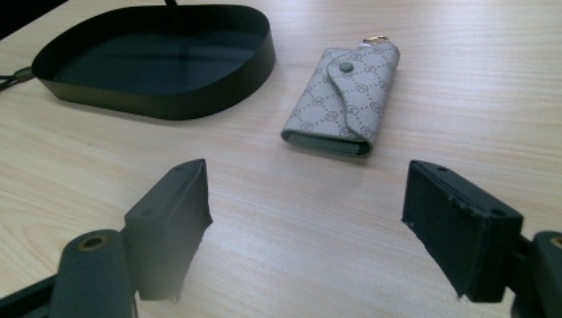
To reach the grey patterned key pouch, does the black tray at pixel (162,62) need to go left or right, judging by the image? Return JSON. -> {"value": "right"}
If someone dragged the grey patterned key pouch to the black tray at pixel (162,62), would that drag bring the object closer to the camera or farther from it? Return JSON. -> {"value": "farther"}
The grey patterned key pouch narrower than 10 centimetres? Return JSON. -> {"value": true}
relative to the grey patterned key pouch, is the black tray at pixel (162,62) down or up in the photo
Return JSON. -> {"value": "up"}
